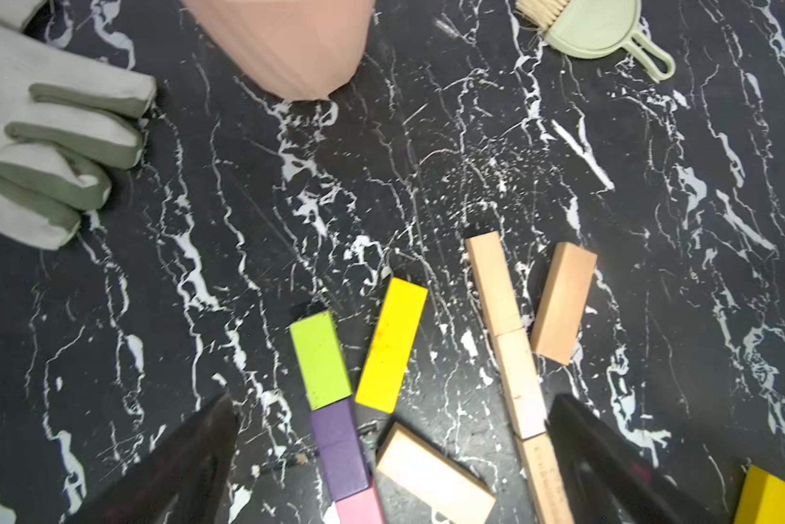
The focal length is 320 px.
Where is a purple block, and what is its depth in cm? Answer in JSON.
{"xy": [336, 437], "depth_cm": 23.2}
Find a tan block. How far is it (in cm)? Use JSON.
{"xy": [562, 306], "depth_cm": 26.2}
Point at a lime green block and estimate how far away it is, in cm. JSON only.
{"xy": [317, 348], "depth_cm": 23.8}
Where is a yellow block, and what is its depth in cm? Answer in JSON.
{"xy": [768, 497], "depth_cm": 25.9}
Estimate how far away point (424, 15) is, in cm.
29.5
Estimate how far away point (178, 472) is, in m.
0.071
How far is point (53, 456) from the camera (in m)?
0.225
